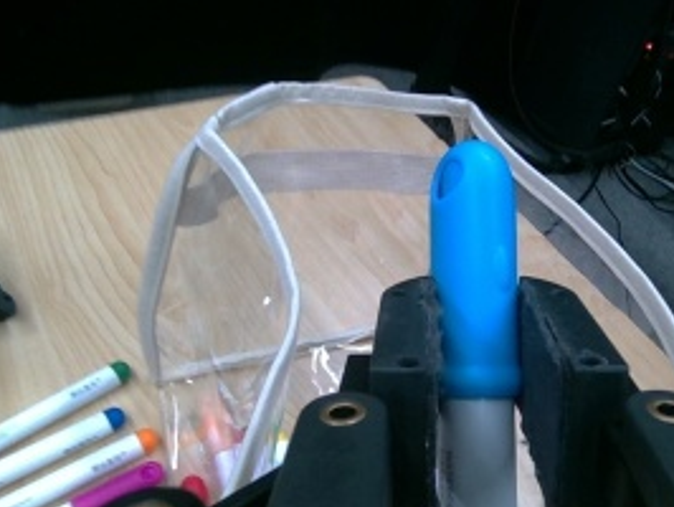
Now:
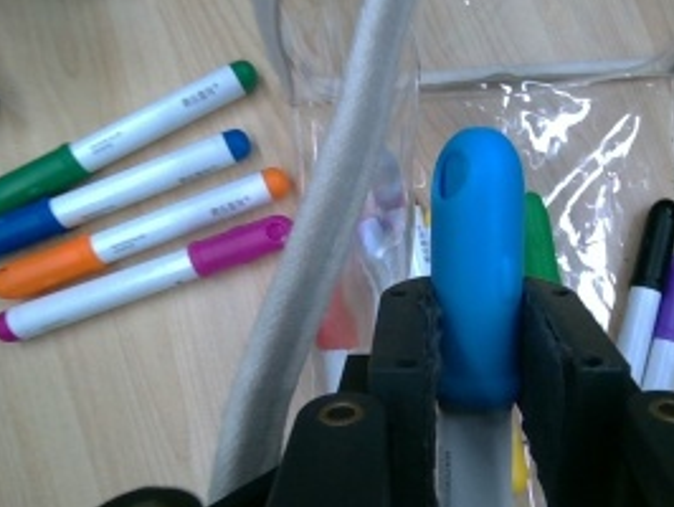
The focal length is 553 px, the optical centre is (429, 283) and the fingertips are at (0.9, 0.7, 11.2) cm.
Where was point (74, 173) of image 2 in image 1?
out of view
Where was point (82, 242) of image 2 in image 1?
out of view
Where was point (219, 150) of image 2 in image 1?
[100, 422]
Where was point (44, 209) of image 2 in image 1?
out of view
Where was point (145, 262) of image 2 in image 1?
out of view
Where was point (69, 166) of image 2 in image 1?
out of view
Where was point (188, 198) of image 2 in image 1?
[70, 465]
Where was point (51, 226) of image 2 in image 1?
out of view
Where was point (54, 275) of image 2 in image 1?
out of view
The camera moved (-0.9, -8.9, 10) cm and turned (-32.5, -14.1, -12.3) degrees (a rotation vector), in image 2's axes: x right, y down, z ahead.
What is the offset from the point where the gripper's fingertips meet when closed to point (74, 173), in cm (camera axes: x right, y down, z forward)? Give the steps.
In image 1: out of view, so can't triangulate
Depth ≈ 24.5 cm
Right of the camera ≈ -15.9 cm
Down from the camera ≈ -4.9 cm
Offset = (right, down, depth) − fingertips = (-15.9, -4.9, 24.5) − (0.9, 0.7, 11.2) = (-16.8, -5.6, 13.3) cm
Is that point where the fingertips would close? no
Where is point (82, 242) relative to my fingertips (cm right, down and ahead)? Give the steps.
In image 1: out of view, so can't triangulate
Depth ≈ 24.0 cm
Right of the camera = (x − centre x) × depth / focal length = (82 − 429) × 24.0 / 553 = -15.1 cm
Down from the camera = (y − centre y) × depth / focal length = (242 − 283) × 24.0 / 553 = -1.8 cm
Offset = (right, down, depth) − fingertips = (-15.1, -1.8, 24.0) − (0.9, 0.7, 11.2) = (-16.0, -2.5, 12.8) cm
Is that point where the fingertips would close? no
